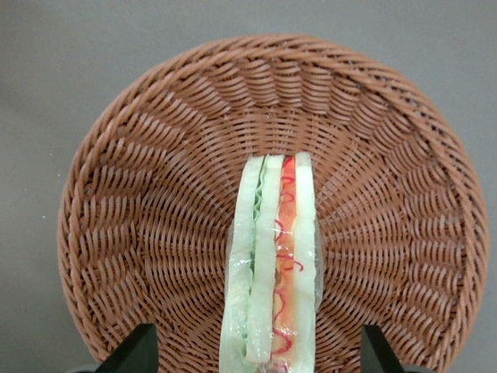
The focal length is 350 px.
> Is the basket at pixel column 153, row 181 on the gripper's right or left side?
Left.
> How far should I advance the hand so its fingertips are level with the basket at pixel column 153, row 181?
About 0.120 m.
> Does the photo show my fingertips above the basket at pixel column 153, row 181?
No.
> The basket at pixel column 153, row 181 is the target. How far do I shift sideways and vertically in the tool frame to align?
0.092 m to the left; 0.063 m up.
